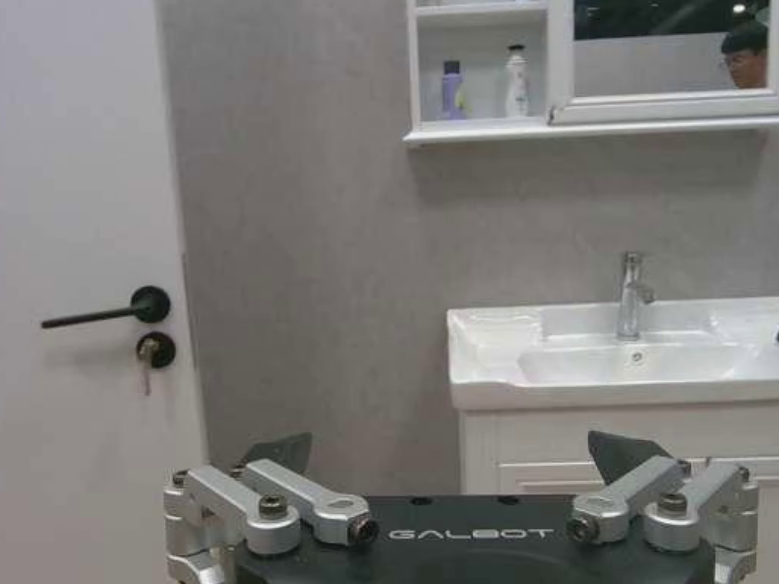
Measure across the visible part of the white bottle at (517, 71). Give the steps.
Physical span ≈ 15.0 cm
Endpoints: (517, 44), (517, 117)
Span in pixels = 117 - 44 = 73 px
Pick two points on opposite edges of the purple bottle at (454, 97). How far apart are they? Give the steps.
Physical span ≈ 11.7 cm
Endpoints: (454, 61), (454, 119)
Span in pixels = 119 - 61 = 58 px
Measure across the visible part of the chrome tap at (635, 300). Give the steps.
Physical span ≈ 18.9 cm
Endpoints: (633, 339), (639, 253)
Span in pixels = √((639 - 633)² + (339 - 253)²) = 86 px
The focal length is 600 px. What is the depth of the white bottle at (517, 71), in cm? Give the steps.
Depth = focal length · physical span / span in pixels = 600 · 15.0 / 73 = 123.3 cm
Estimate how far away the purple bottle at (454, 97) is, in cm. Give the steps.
Depth = focal length · physical span / span in pixels = 600 · 11.7 / 58 = 121.0 cm
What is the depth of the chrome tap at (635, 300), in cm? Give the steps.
Depth = focal length · physical span / span in pixels = 600 · 18.9 / 86 = 131.9 cm
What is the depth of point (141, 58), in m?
0.784
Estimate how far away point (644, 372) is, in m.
1.250
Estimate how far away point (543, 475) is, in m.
0.952
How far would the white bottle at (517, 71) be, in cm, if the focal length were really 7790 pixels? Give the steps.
Depth = focal length · physical span / span in pixels = 7790 · 15.0 / 73 = 1600.7 cm
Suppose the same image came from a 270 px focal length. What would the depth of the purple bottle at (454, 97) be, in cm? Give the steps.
Depth = focal length · physical span / span in pixels = 270 · 11.7 / 58 = 54.5 cm
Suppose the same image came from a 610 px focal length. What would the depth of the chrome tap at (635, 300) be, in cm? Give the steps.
Depth = focal length · physical span / span in pixels = 610 · 18.9 / 86 = 134.1 cm
